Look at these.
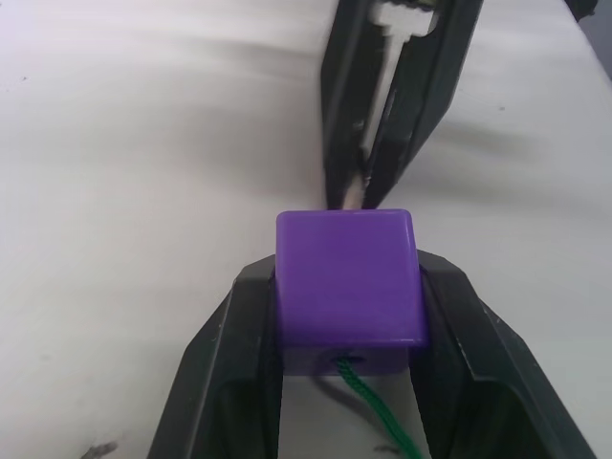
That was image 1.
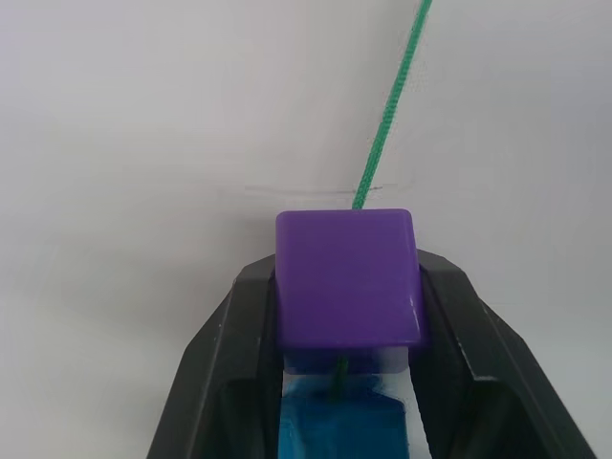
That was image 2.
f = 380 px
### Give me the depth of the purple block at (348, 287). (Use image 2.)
Approx. 7.1 centimetres

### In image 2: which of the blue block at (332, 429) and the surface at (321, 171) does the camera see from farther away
The surface at (321, 171)

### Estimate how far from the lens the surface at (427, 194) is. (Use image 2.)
Approx. 10.2 centimetres

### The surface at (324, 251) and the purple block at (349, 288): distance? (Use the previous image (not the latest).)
Approx. 0.9 centimetres

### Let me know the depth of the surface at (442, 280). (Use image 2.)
Approx. 7.3 centimetres

